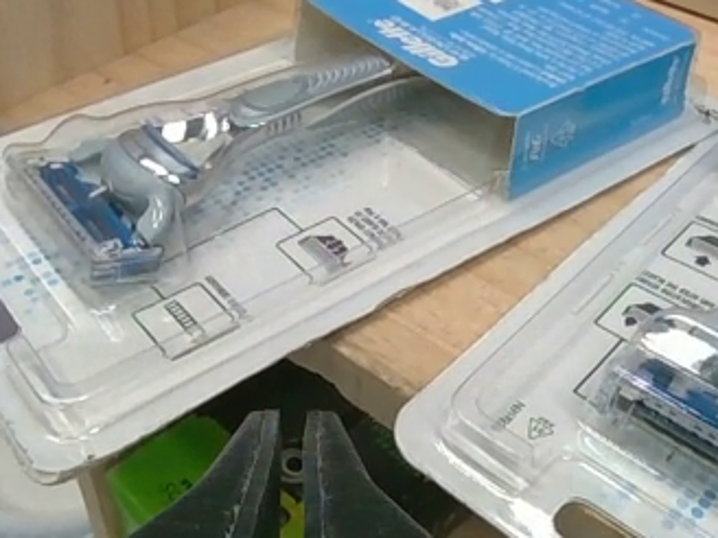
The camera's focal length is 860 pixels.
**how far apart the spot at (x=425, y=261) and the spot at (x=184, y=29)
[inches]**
4.8

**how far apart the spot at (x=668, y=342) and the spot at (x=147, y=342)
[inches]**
3.9

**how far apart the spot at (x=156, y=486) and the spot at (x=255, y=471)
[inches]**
9.1

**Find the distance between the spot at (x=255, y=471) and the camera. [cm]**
11.1

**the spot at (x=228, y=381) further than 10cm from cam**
Yes.

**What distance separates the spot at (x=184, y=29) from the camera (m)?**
0.260

